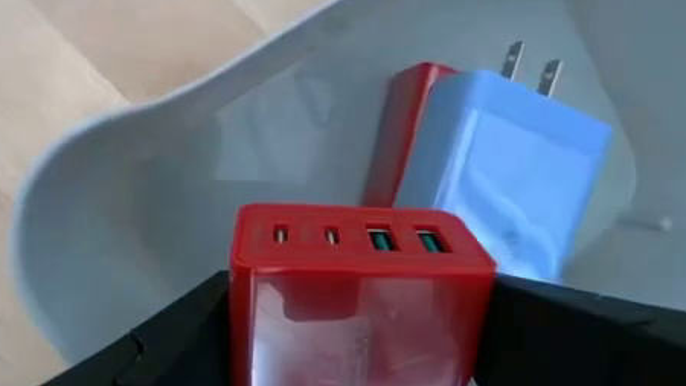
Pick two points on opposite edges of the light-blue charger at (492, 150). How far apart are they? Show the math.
Physical span ~ 4.8 cm
Opposite edges: (420, 123), (590, 187)
Span in the image = sqrt((590 - 420)**2 + (187 - 123)**2) = 182 px
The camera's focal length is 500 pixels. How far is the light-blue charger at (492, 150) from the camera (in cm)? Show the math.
Depth = focal length * physical span / span in the image = 500 * 4.8 / 182 = 13.2 cm
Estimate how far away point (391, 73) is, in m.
0.175
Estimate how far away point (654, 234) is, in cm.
18.2
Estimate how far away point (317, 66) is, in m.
0.169
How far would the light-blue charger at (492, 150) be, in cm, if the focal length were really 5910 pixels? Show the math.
Depth = focal length * physical span / span in the image = 5910 * 4.8 / 182 = 155.9 cm
